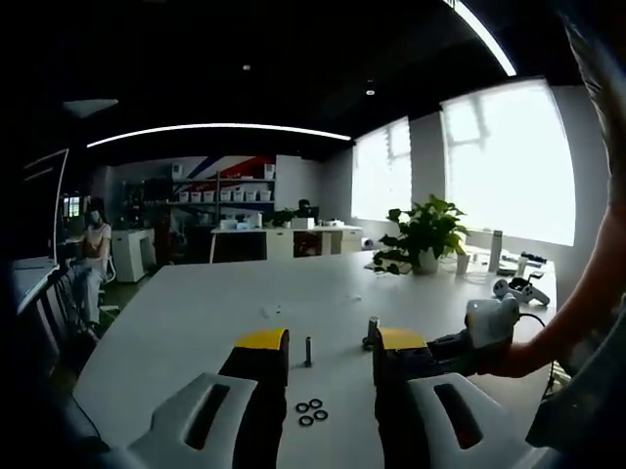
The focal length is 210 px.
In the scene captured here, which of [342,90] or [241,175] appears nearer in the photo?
[342,90]

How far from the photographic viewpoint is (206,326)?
379 mm

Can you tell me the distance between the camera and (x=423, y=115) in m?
2.51

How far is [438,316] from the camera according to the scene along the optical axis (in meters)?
0.45

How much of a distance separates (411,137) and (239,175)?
12.215 feet

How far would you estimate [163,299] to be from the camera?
461 millimetres

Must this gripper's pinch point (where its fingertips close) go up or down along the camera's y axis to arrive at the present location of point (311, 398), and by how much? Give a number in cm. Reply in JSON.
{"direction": "down", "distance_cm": 17.7}

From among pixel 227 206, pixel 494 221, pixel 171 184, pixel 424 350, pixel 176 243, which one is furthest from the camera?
pixel 227 206

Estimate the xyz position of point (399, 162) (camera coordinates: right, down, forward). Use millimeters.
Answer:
(1223, -1251, 3135)

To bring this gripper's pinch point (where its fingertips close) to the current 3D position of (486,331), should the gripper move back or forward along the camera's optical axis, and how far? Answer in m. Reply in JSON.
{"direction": "forward", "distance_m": 0.041}

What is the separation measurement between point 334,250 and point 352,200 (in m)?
1.45

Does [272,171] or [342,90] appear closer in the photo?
[342,90]

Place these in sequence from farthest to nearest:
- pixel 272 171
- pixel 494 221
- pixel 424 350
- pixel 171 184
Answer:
1. pixel 272 171
2. pixel 171 184
3. pixel 494 221
4. pixel 424 350

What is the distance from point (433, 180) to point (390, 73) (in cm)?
174.0

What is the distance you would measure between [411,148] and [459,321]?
307.8 cm

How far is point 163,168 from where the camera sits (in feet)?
11.39

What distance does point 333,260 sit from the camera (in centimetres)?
107.7

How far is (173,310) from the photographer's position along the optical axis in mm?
417

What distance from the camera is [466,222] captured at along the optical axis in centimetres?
207.5

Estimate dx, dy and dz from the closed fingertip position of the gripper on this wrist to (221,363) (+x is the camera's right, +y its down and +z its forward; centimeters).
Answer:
(-17.9, 16.9, 14.9)

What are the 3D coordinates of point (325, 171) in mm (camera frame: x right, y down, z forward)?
(-32, -1756, 5293)

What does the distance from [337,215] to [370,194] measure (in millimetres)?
1136

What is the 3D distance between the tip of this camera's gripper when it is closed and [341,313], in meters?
0.41

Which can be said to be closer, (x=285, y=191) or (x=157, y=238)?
(x=157, y=238)

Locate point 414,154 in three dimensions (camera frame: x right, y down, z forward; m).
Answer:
(1.351, -1.271, 2.785)

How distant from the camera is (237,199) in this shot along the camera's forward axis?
4150 mm

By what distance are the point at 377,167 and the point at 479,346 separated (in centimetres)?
384.4
